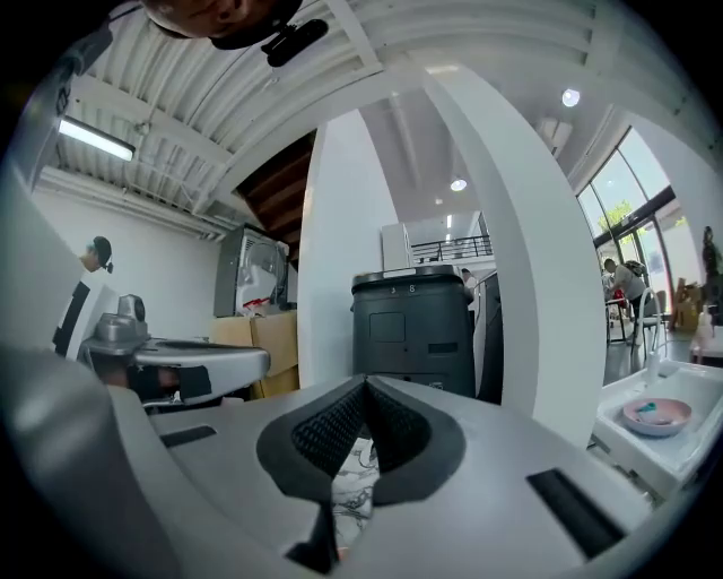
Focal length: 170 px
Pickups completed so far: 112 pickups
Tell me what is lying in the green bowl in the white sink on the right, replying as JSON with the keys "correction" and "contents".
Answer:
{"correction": "The bowl in the sink is pink, not green.", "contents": "a small teal item"}
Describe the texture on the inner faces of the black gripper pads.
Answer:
The inner faces of the black pads have a fine, raised grid-like texture.
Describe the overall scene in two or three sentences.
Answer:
A wide fisheye view looks past a grey gripper with black pads into a bright indoor space with white walls and a white beamed ceiling. A large dark container stands in the middle beside a white pillar, with cardboard and a grey machine to the left. On the right there is a white sink, and a person stands near tall windows in the background.
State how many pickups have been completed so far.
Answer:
So far, 112 pickups have been completed.
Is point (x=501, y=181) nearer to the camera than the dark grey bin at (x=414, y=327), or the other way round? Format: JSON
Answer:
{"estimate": "point (x=501, y=181)"}
